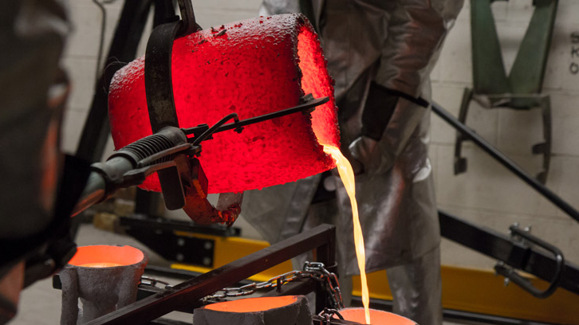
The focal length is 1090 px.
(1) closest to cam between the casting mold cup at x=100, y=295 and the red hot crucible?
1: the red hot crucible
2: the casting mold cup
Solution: 1: the red hot crucible
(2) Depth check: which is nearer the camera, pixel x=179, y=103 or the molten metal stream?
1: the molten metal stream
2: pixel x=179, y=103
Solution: 2: pixel x=179, y=103
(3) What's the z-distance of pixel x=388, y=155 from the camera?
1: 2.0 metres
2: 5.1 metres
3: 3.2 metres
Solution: 3: 3.2 metres
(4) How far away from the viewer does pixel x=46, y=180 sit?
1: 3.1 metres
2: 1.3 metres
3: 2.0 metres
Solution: 2: 1.3 metres
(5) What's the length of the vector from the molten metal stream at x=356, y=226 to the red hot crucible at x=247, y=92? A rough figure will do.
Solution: 0.6 metres
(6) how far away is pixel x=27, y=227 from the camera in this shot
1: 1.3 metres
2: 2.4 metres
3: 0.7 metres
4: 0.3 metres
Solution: 1: 1.3 metres
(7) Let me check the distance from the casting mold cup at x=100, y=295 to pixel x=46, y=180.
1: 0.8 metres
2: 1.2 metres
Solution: 1: 0.8 metres
